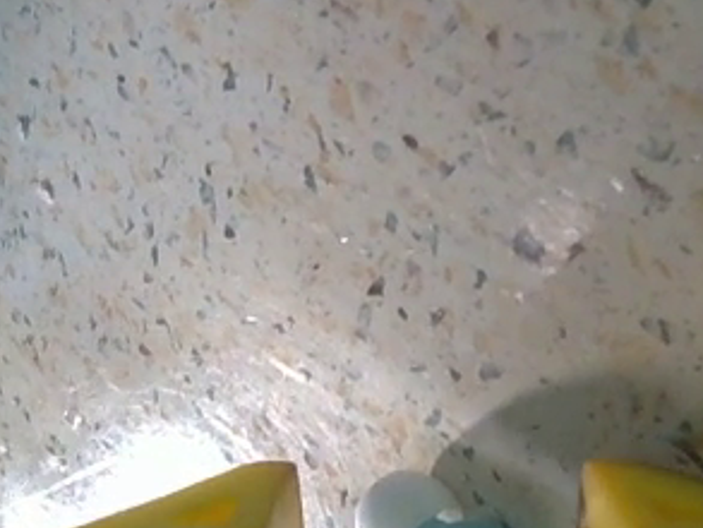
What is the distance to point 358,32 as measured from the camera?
0.10m

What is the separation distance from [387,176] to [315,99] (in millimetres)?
13

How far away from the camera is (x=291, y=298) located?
0.12m

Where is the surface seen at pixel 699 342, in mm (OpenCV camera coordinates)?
(31, 7, 84)

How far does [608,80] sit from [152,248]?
0.265 feet

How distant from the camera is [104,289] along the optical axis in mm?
155

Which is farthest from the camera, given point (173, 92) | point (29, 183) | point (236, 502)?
point (29, 183)

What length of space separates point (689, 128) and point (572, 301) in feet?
0.07

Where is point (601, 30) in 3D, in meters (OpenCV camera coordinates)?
(0.022, -0.021, 0.080)

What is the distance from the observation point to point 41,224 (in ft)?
0.54

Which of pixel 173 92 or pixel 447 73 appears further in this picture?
pixel 173 92

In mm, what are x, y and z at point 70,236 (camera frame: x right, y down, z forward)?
(-46, -5, 157)

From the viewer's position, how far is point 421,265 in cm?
10.5

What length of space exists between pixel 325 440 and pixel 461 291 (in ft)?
0.12

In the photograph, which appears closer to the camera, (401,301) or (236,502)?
(236,502)

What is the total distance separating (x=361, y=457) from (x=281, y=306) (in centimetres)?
2.2

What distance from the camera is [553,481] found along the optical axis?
0.333ft

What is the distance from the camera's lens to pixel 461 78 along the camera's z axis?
93mm

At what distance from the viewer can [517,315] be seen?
0.10 meters

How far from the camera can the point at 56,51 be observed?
0.14 meters

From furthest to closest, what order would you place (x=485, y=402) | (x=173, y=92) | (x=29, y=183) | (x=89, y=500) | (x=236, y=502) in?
(x=89, y=500)
(x=29, y=183)
(x=173, y=92)
(x=485, y=402)
(x=236, y=502)

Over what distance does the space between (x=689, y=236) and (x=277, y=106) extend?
53 mm
